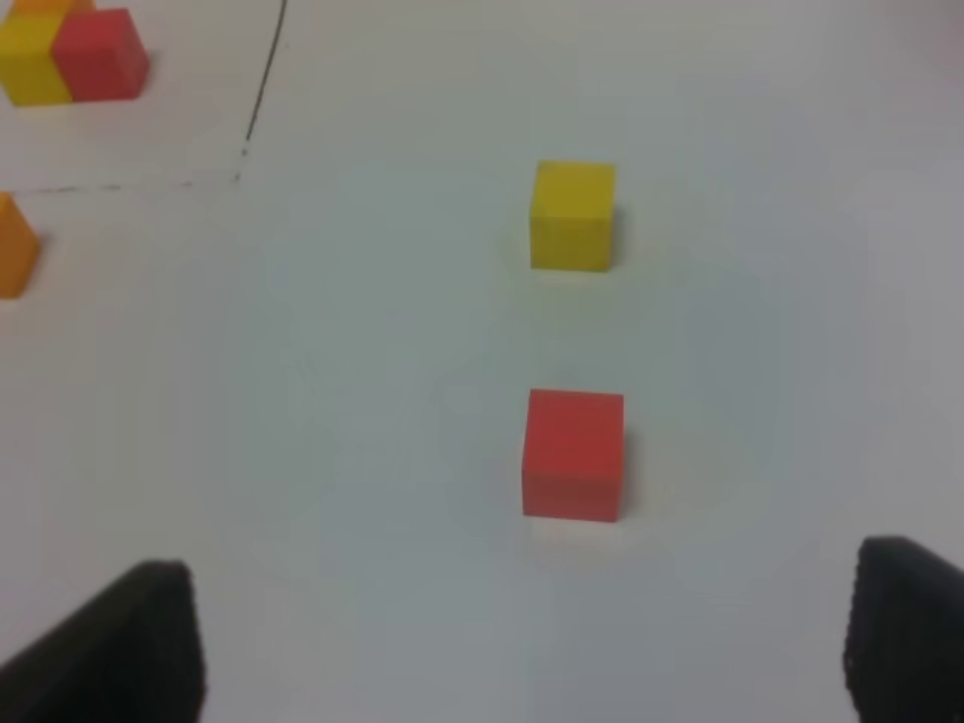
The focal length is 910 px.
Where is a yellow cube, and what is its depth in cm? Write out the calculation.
Position in the image: (573, 217)
Edge pixels: (569, 271), (574, 161)
Span in the image = √((574 − 569)² + (271 − 161)²) = 110 px
Real span ≈ 5.6 cm
Depth = focal length × real span / span in the image = 910 × 5.6 / 110 = 46.3 cm
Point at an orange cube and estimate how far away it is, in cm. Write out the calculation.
Position in the image: (14, 243)
Edge pixels: (20, 210), (20, 295)
Span in the image = 295 − 210 = 85 px
Real span ≈ 4.5 cm
Depth = focal length × real span / span in the image = 910 × 4.5 / 85 = 48.2 cm
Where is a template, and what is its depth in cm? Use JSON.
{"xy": [74, 51], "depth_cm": 56.3}
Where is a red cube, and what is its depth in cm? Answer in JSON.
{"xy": [573, 452], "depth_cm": 37.2}
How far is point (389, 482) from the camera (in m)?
0.413
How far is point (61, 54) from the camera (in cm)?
56.4
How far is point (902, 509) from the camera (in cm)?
39.4
